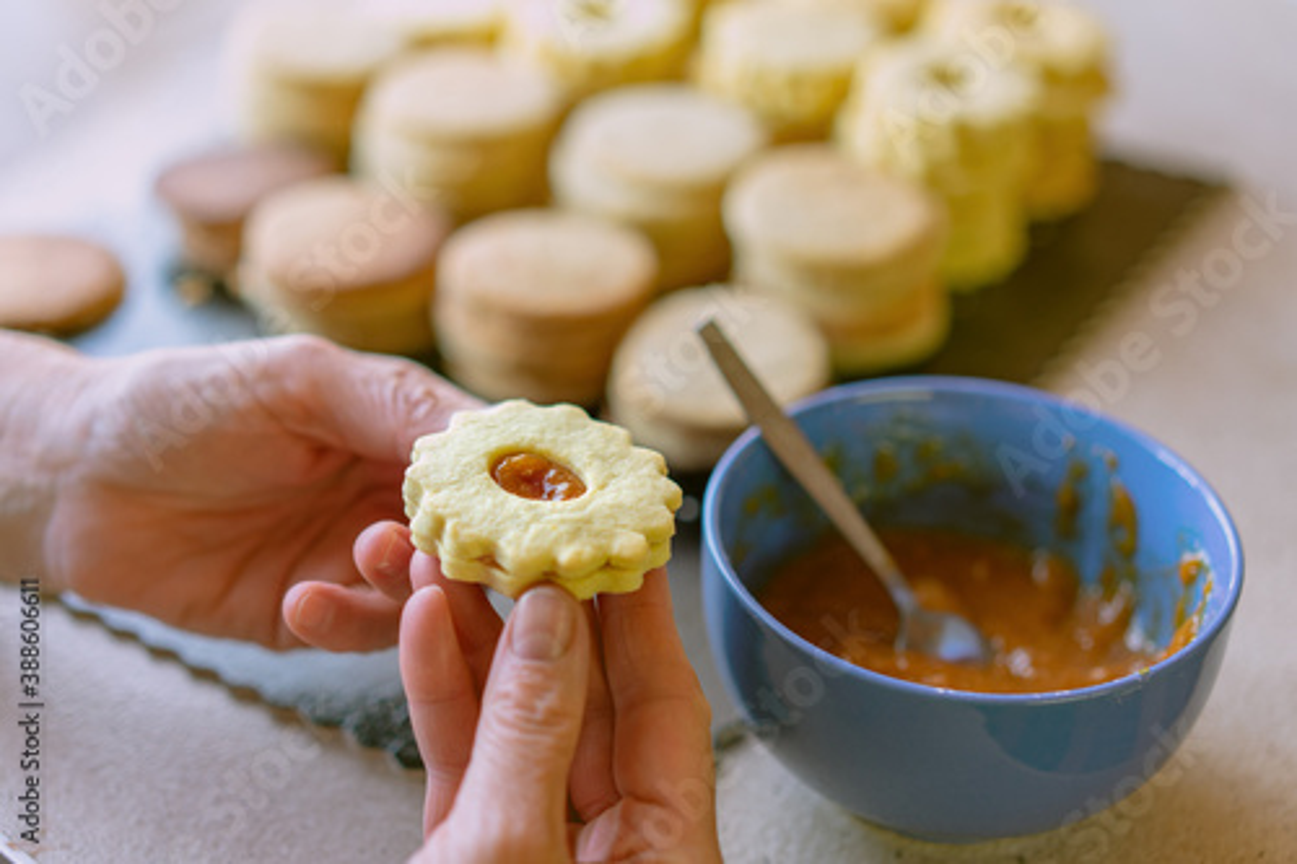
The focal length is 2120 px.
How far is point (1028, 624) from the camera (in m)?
0.51
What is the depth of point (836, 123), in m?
0.71
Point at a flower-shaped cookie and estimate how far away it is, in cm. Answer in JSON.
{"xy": [540, 502], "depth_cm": 43.2}
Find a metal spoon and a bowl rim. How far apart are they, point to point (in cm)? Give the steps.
Metal spoon: pixel (844, 512), depth ≈ 50.6 cm
Bowl rim: pixel (1010, 395), depth ≈ 51.0 cm
Gap in the image plane ≈ 4.9 cm
Depth gap = 51.0 − 50.6 = 0.4 cm
Distance = √(gap in the image plane² + depth gap²) = √(4.9² + 0.4²) = 4.9 cm
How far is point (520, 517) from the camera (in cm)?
42.6
